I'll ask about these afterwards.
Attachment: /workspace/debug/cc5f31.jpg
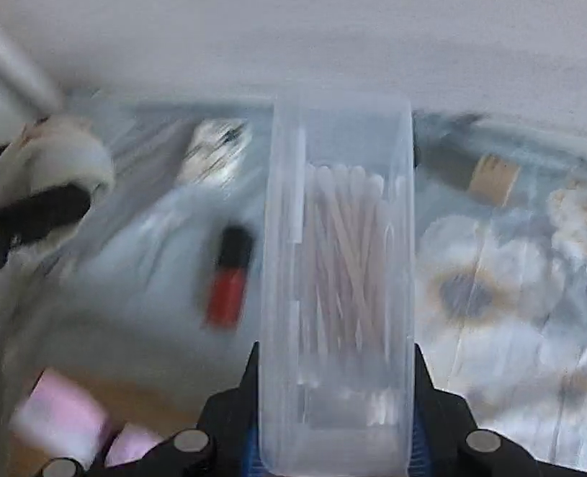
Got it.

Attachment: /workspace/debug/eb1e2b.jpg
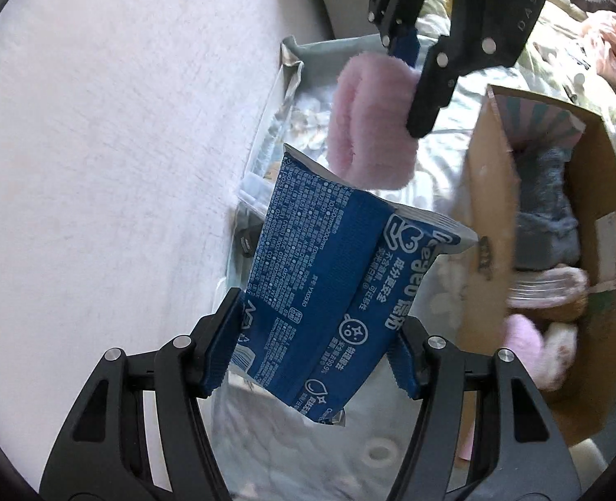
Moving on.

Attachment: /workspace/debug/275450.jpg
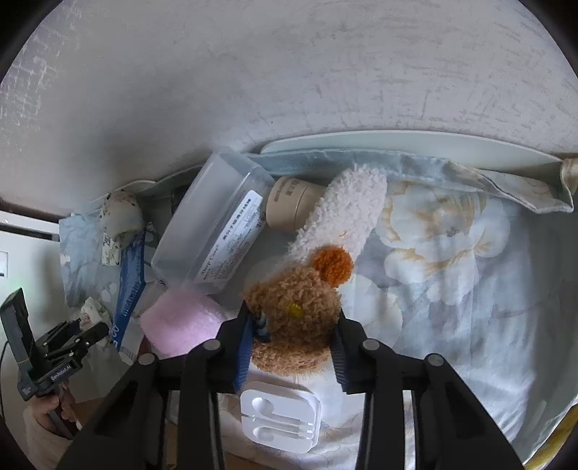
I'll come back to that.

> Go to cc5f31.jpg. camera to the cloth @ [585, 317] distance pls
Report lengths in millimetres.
261mm.
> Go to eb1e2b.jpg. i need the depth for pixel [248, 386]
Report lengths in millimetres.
292mm.
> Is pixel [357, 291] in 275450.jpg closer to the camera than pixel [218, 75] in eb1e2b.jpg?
Yes.
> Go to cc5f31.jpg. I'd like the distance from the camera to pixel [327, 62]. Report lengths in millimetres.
344mm.
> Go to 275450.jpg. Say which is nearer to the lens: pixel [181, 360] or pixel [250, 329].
Pixel [181, 360].
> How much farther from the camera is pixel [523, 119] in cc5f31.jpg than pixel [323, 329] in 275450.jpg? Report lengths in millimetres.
214mm.
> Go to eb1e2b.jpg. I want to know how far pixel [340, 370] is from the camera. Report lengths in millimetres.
93mm.
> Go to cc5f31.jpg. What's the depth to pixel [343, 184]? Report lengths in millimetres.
106mm.
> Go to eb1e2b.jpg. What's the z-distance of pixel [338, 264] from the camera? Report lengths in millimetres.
86mm.
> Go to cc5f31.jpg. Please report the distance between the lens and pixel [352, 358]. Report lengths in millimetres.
95mm.
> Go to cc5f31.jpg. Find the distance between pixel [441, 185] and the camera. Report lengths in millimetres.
338mm.
